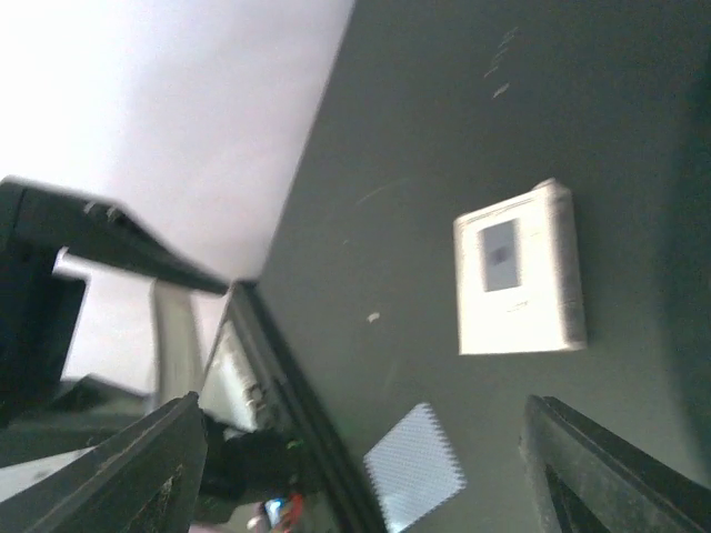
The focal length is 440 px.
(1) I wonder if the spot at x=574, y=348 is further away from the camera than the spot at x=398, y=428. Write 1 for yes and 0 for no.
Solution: 0
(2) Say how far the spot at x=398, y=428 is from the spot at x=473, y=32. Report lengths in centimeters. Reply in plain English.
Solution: It comes to 30.5 cm.
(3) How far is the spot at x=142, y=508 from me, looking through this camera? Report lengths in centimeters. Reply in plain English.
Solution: The depth is 7.2 cm.
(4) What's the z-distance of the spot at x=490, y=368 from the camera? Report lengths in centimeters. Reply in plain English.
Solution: The depth is 27.1 cm.
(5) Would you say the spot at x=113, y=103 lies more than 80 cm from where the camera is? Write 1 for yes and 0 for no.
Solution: 0
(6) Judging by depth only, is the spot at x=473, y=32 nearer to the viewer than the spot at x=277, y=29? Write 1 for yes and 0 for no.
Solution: 1
